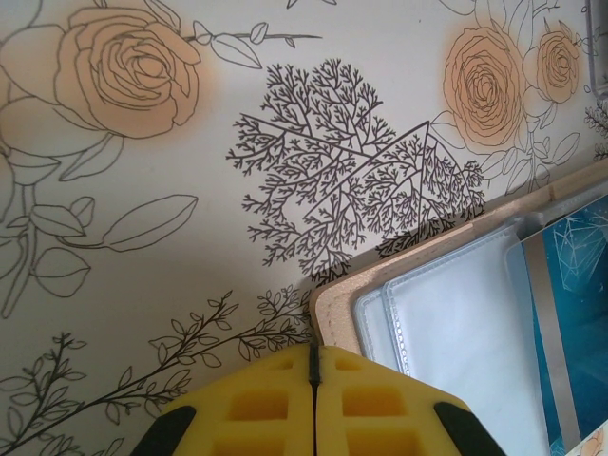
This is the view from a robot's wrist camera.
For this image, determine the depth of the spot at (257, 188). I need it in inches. Approx. 3.5 in.
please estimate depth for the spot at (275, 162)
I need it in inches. Approx. 3.5 in.
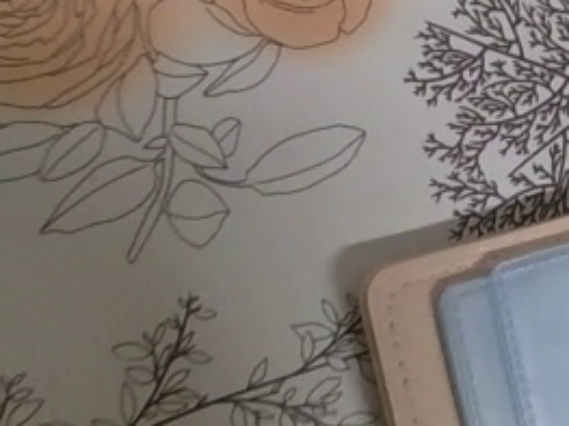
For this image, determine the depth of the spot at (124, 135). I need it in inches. Approx. 4.8 in.
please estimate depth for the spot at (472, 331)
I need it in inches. Approx. 5.3 in.
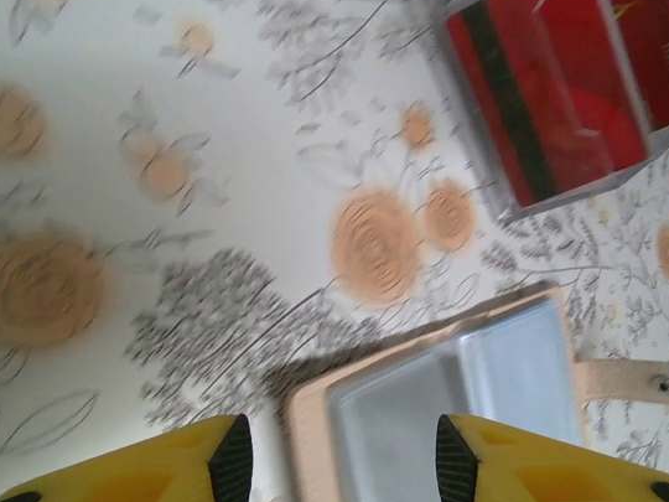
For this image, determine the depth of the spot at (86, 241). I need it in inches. Approx. 4.7 in.
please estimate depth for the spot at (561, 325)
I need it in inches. Approx. 9.0 in.
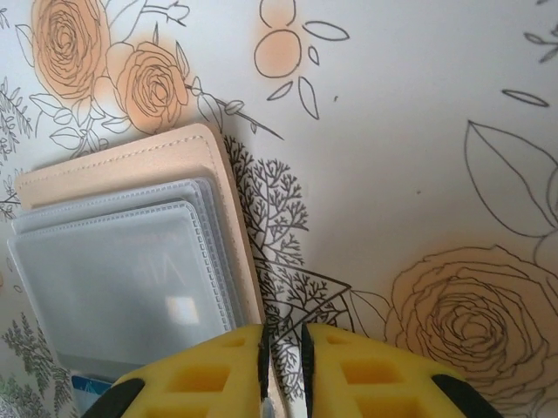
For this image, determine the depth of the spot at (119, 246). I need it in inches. Approx. 4.4 in.
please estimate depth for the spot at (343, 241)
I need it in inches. Approx. 3.3 in.
